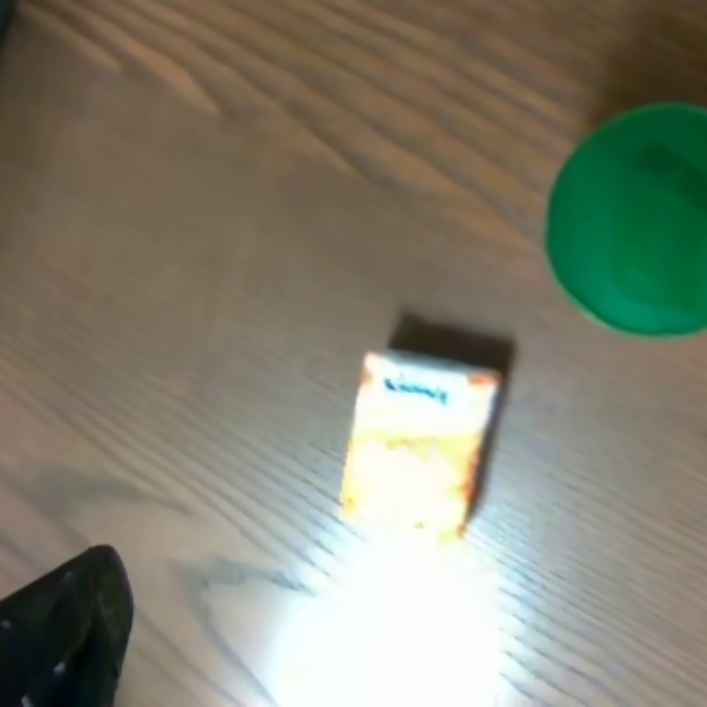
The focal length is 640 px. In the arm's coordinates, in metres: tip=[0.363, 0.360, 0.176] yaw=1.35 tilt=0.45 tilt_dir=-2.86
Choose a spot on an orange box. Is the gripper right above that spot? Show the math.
Orange box: pixel (425, 395)
Spot straight below the gripper: (529, 419)
Error right in the picture ≈ -0.040 m
Error up in the picture ≈ 0.012 m
Picture right, in the arm's axes = (cos(yaw), sin(yaw)) = (cos(1.35), sin(1.35)) = (0.219, 0.976)
Picture up, in the arm's axes = (-sin(yaw), cos(yaw)) = (-0.976, 0.219)
Move = error right × picture right + error up × picture up = -0.040 × (0.219, 0.976) + 0.012 × (-0.976, 0.219) = (-0.020, -0.036) m
New position = tip + move = (0.363, 0.360) + (-0.020, -0.036) = (0.343, 0.324) m
Distance to move = √((-0.020)² + (-0.036)²) = 0.041 m
Lined up (within 0.02 m)? 0.041 ≥ 0.02, so no
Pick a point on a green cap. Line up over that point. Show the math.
Green cap: pixel (664, 236)
Spot straight below the gripper: (529, 419)
Error right in the picture ≈ 0.043 m
Error up in the picture ≈ 0.064 m
Picture right, in the arm's axes = (cos(yaw), sin(yaw)) = (cos(1.35), sin(1.35)) = (0.219, 0.976)
Picture up, in the arm's axes = (-sin(yaw), cos(yaw)) = (-0.976, 0.219)
Move = error right × picture right + error up × picture up = 0.043 × (0.219, 0.976) + 0.064 × (-0.976, 0.219) = (-0.053, 0.056) m
New position = tip + move = (0.363, 0.360) + (-0.053, 0.056) = (0.310, 0.416) m
Distance to move = √((-0.053)² + 0.056²) = 0.077 m
Lined up before the move (within 0.02 m)? 0.077 ≥ 0.02, so no
